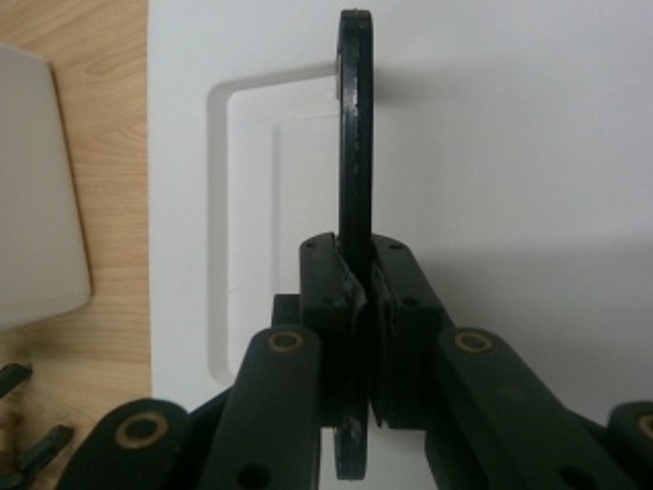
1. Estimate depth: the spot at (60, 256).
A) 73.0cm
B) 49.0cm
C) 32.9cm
C) 32.9cm
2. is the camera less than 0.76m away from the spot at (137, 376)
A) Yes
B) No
A) Yes
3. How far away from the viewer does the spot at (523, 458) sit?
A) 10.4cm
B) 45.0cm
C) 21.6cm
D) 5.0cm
D) 5.0cm
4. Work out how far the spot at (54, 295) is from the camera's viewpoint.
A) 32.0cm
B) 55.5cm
A) 32.0cm
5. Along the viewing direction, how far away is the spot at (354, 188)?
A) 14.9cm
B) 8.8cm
B) 8.8cm
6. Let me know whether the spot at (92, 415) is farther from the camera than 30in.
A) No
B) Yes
A) No
